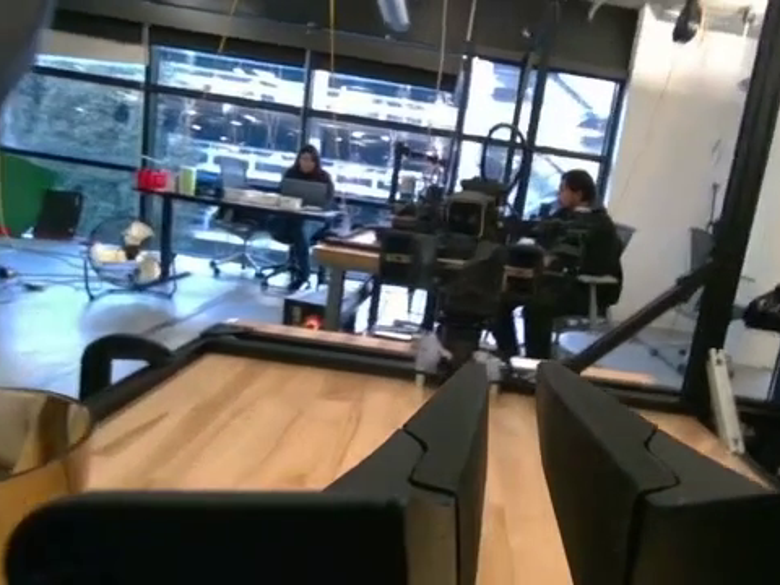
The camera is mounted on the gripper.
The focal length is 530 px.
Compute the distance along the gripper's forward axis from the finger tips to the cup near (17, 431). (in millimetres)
93 millimetres.
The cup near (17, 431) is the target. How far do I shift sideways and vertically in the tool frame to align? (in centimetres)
20.3 centimetres left, 7.5 centimetres down.
